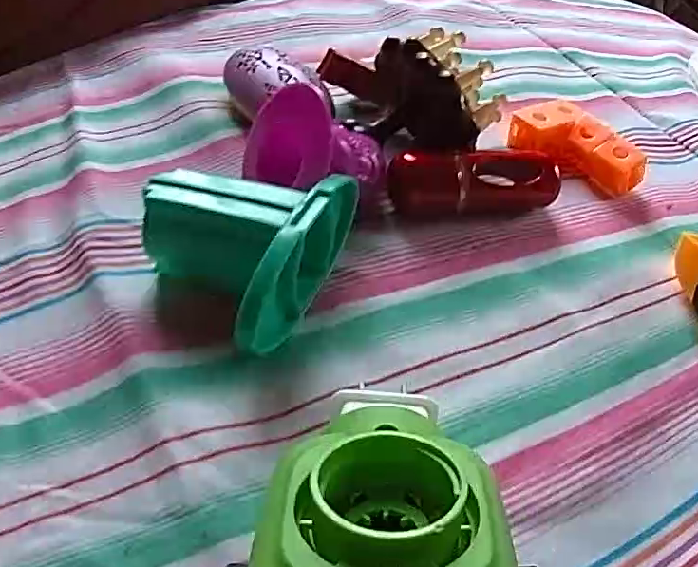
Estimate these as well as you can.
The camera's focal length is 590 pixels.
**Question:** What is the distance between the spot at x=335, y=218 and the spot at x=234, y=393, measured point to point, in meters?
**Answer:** ~0.066 m

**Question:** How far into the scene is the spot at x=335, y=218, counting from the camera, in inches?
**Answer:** ~7.5 in

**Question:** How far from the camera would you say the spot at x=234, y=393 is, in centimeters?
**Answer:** ~16.3 cm

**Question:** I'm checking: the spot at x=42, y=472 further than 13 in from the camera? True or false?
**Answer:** false

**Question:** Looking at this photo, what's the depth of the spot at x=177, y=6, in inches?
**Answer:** ~14.8 in

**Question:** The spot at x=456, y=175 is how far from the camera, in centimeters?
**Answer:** ~21.9 cm

